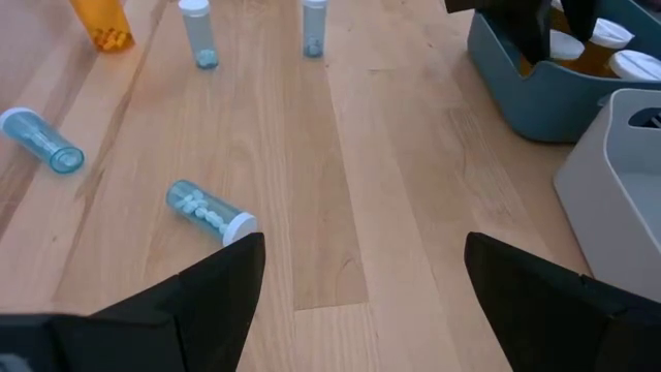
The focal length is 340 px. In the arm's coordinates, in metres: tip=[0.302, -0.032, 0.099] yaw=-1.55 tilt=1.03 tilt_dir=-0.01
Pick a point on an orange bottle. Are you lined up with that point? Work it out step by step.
Orange bottle: pixel (101, 16)
Where the gripper would land if lowered vertically: (337, 338)
Gap right in the image: about -0.230 m
Gap up in the image: about 0.275 m
Image right, in the arm's axes = (cos(yaw), sin(yaw)) = (cos(-1.55), sin(-1.55)) = (0.021, -1.000)
Image up, in the arm's axes = (-sin(yaw), cos(yaw)) = (1.000, 0.021)
Move = gap right * image right + gap up * image up = -0.230 * (0.021, -1.000) + 0.275 * (1.000, 0.021) = (0.270, 0.236) m
Target = tip + move = (0.302, -0.032) + (0.270, 0.236) = (0.572, 0.204) m
Distance to move = sqrt(0.270^2 + 0.236^2) = 0.359 m
Lined up (within 0.02 m)? 0.359 >= 0.02, so no
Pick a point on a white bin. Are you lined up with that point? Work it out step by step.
White bin: pixel (609, 174)
Where the gripper would land if lowered vertically: (337, 338)
Gap right in the image: about 0.177 m
Gap up in the image: about 0.091 m
Image right, in the arm's axes = (cos(yaw), sin(yaw)) = (cos(-1.55), sin(-1.55)) = (0.021, -1.000)
Image up, in the arm's axes = (-sin(yaw), cos(yaw)) = (1.000, 0.021)
Move = gap right * image right + gap up * image up = 0.177 * (0.021, -1.000) + 0.091 * (1.000, 0.021) = (0.095, -0.175) m
Target = tip + move = (0.302, -0.032) + (0.095, -0.175) = (0.397, -0.207) m
Distance to move = sqrt(0.095^2 + (-0.175)^2) = 0.199 m
Lined up (within 0.02 m)? 0.199 >= 0.02, so no
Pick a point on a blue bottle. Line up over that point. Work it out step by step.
Blue bottle: pixel (26, 128)
Where the gripper would land if lowered vertically: (337, 338)
Gap right in the image: about -0.232 m
Gap up in the image: about 0.133 m
Image right, in the arm's axes = (cos(yaw), sin(yaw)) = (cos(-1.55), sin(-1.55)) = (0.021, -1.000)
Image up, in the arm's axes = (-sin(yaw), cos(yaw)) = (1.000, 0.021)
Move = gap right * image right + gap up * image up = -0.232 * (0.021, -1.000) + 0.133 * (1.000, 0.021) = (0.128, 0.235) m
Target = tip + move = (0.302, -0.032) + (0.128, 0.235) = (0.430, 0.203) m
Distance to move = sqrt(0.128^2 + 0.235^2) = 0.268 m
Lined up before moving (within 0.02 m)? 0.268 >= 0.02, so no
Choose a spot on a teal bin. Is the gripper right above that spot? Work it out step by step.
Teal bin: pixel (549, 101)
Where the gripper would land if lowered vertically: (337, 338)
Gap right in the image: about 0.171 m
Gap up in the image: about 0.171 m
Image right, in the arm's axes = (cos(yaw), sin(yaw)) = (cos(-1.55), sin(-1.55)) = (0.021, -1.000)
Image up, in the arm's axes = (-sin(yaw), cos(yaw)) = (1.000, 0.021)
Move = gap right * image right + gap up * image up = 0.171 * (0.021, -1.000) + 0.171 * (1.000, 0.021) = (0.175, -0.167) m
Target = tip + move = (0.302, -0.032) + (0.175, -0.167) = (0.477, -0.199) m
Distance to move = sqrt(0.175^2 + (-0.167)^2) = 0.242 m
Lined up (within 0.02 m)? 0.242 >= 0.02, so no
